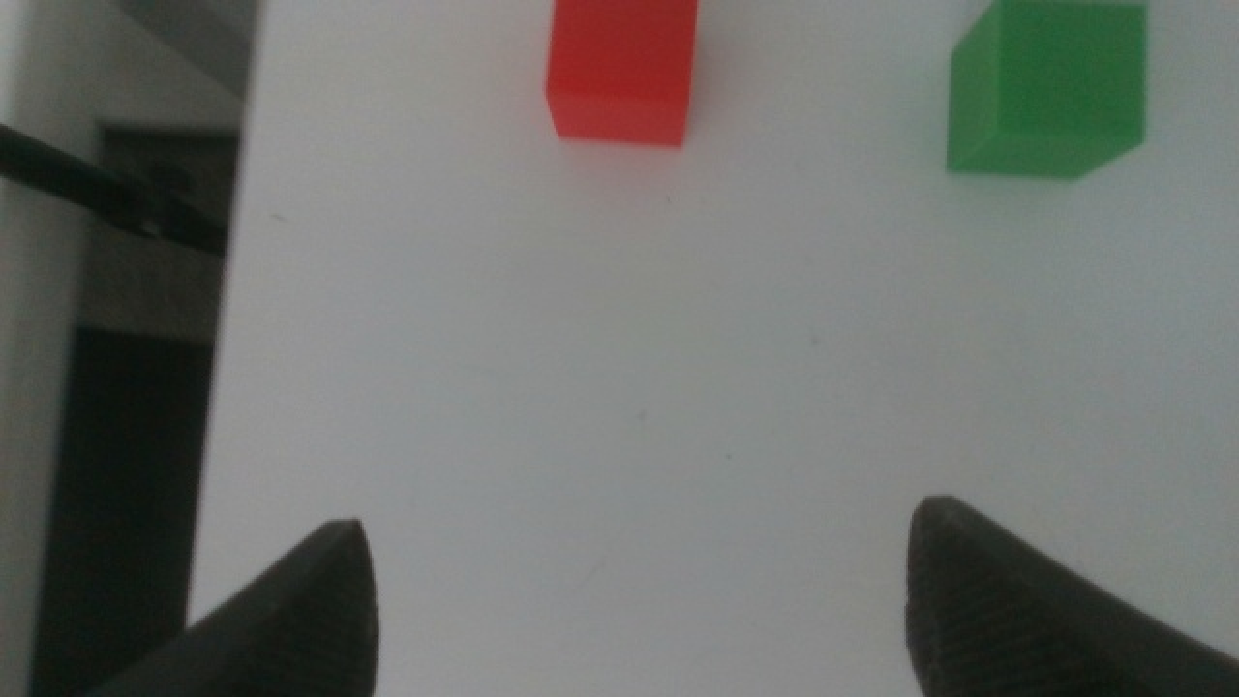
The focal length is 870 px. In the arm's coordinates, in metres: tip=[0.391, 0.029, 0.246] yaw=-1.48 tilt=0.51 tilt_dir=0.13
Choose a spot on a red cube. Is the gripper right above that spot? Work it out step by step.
Red cube: pixel (620, 72)
Where the gripper would land: (654, 497)
Error right in the image ≈ -0.004 m
Error up in the image ≈ 0.141 m
Image right, in the arm's axes = (cos(yaw), sin(yaw)) = (cos(-1.48), sin(-1.48)) = (0.091, -0.996)
Image up, in the arm's axes = (-sin(yaw), cos(yaw)) = (0.996, 0.091)
Move = error right × image right + error up × image up = -0.004 × (0.091, -0.996) + 0.141 × (0.996, 0.091) = (0.140, 0.017) m
Target = tip + move = (0.391, 0.029) + (0.140, 0.017) = (0.531, 0.046) m
Distance to move = √(0.140² + 0.017²) = 0.141 m
Lined up (within 0.02 m)? 0.141 ≥ 0.02, so no
